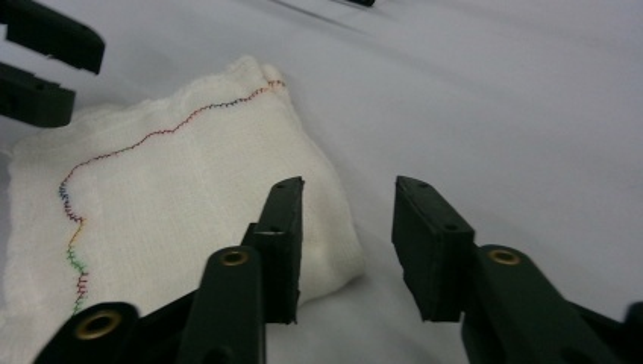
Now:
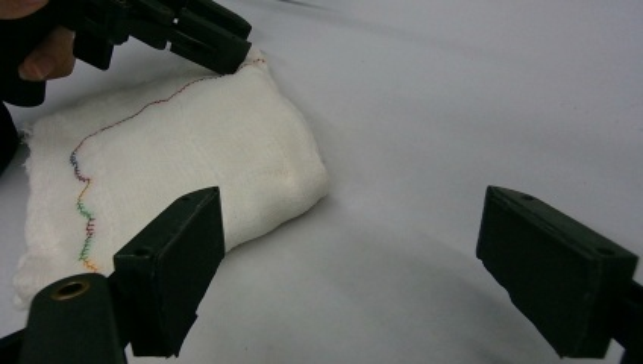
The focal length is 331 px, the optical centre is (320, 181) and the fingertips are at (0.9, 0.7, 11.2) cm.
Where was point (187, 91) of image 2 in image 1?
[195, 121]
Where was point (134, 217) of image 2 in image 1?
[135, 279]
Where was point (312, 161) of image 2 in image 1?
[346, 236]
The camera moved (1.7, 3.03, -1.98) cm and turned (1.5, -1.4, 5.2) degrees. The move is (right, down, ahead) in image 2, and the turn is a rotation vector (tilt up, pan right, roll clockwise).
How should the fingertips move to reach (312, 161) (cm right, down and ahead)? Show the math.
In image 1: (346, 236)
Lens distortion: small
Without the rotation = (346, 236) rotated by (-1.5, 1.4, -5.2) degrees = (360, 242)
Disparity in y = 242 - 161 = 81 px
Pixels from centre = 242 - 181 = 61 px
Depth = (focal length * move down - pixels from centre * move ahead) / disparity = (331 * 3.03 - 61 * (-1.98)) / 81 = (1002.93 - (-120.78)) / 81 = 1123.71 / 81 = 13.9 cm
Right of the camera = (x - centre x) * depth / focal length = (312 - 320) * 13.9 / 331 = -0.3 cm
Down from the camera = (y - centre y) * depth / focal length = (161 - 181) * 13.9 / 331 = -0.8 cm
From the fingertips = (right, down, depth) - fingertips = (-0.3, -0.8, 13.9) - (0.9, 0.7, 11.2) = (-1.2, -1.5, 2.7) cm
Between the fingers? no
